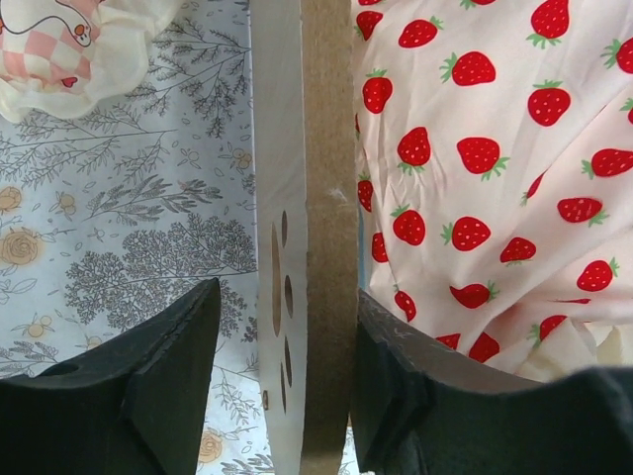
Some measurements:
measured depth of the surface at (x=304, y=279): 4.2 in
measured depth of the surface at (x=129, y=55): 11.0 in
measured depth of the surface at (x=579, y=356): 7.8 in
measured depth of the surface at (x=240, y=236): 13.8 in
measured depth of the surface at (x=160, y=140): 13.3 in
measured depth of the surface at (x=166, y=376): 3.3 in
